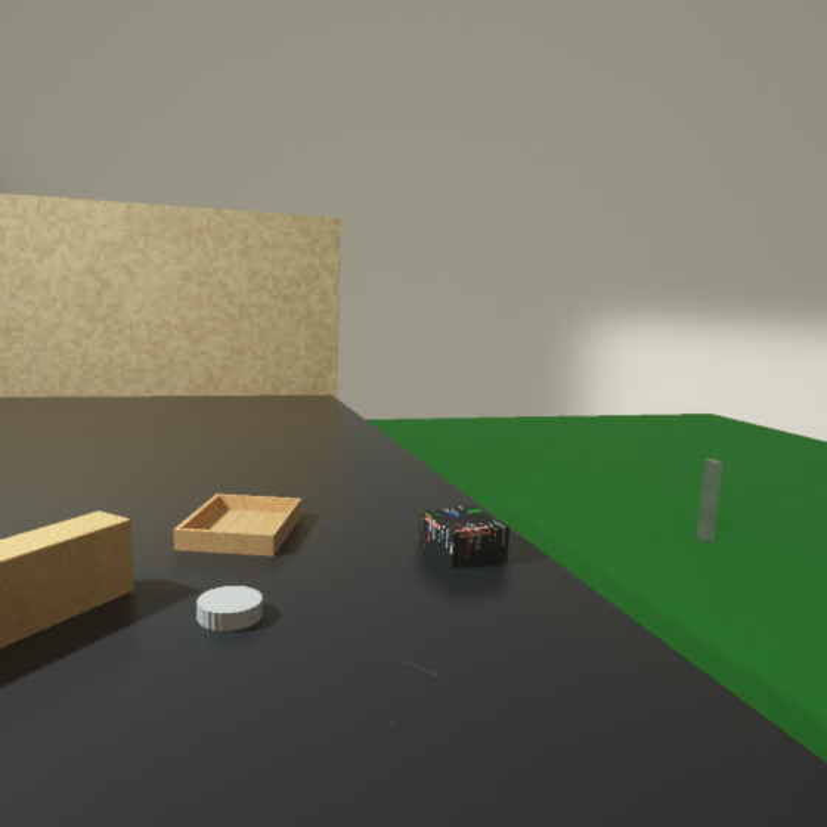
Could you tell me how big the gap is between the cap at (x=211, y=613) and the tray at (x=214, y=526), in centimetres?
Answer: 9cm
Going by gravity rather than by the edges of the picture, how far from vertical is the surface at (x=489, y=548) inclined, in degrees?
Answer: 0°
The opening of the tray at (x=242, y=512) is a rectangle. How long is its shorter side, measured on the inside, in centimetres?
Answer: 8cm
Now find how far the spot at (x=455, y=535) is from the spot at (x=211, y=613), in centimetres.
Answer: 21cm
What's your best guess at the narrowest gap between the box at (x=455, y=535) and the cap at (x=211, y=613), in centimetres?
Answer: 17cm
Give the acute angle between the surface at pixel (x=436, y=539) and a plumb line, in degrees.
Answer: 0°
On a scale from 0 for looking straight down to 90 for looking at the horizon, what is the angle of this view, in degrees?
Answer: 80°
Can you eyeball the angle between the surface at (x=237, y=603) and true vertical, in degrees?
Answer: 89°
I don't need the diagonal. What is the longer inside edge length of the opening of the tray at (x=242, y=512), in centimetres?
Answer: 10cm
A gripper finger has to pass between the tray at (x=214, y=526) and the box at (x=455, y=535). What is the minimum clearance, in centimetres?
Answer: 12cm
